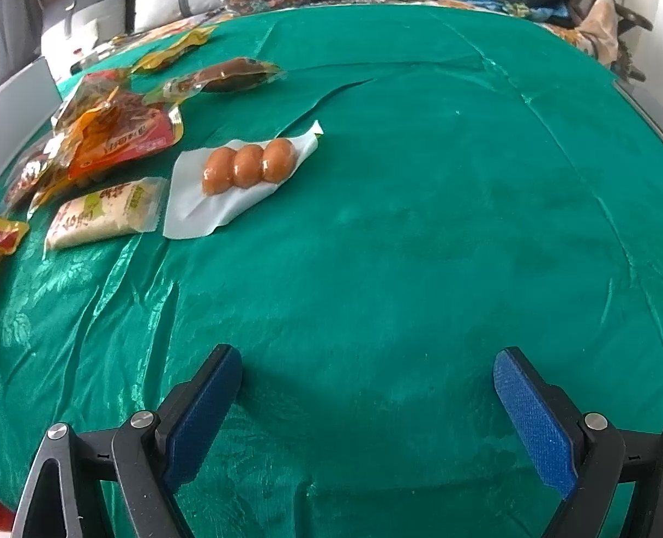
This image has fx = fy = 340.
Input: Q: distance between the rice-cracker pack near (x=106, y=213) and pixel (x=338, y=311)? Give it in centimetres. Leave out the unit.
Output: 14.2
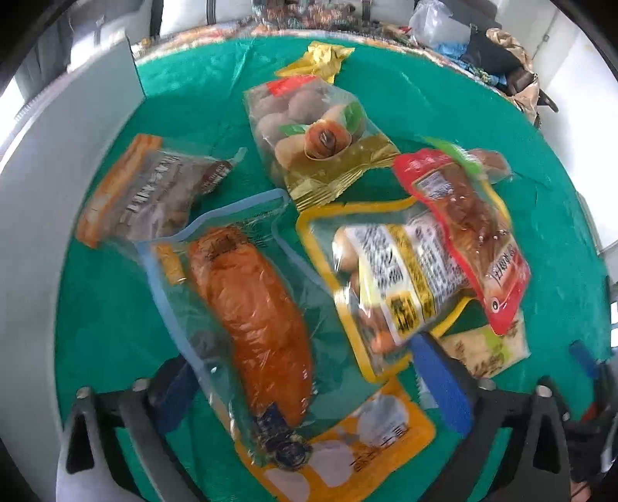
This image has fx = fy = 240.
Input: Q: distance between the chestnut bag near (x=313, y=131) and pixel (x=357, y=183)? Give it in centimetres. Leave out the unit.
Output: 5.5
